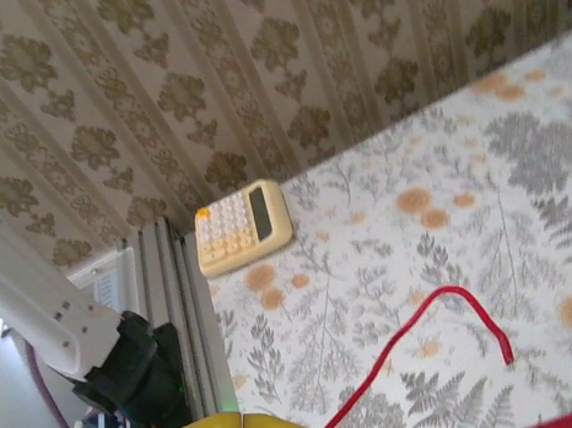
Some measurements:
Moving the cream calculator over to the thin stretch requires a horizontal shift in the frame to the right.
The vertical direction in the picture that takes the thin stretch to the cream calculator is up.
